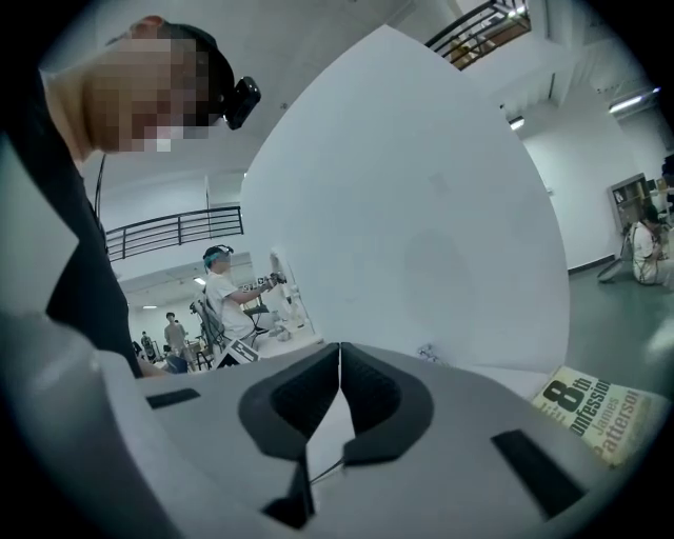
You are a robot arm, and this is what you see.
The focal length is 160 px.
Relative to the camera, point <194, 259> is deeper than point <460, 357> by 248 centimeters.
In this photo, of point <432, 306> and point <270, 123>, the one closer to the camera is point <432, 306>.
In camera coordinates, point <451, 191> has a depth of 35 centimeters.
